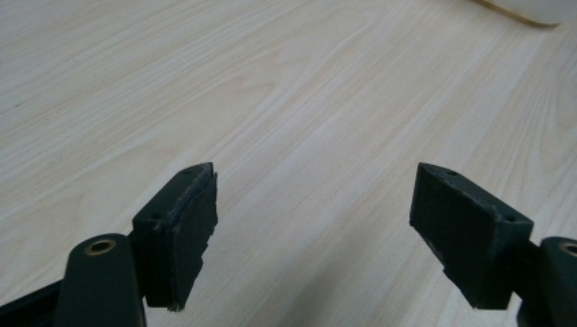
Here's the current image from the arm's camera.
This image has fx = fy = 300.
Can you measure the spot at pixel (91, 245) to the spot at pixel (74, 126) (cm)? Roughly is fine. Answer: 15 cm
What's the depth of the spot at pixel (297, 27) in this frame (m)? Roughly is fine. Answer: 0.25 m
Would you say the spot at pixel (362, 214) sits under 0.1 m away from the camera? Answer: No
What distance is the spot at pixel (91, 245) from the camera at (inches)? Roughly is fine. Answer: 3 in
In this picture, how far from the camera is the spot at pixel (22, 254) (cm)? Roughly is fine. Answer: 14 cm
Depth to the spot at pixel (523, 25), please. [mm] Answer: 257 mm
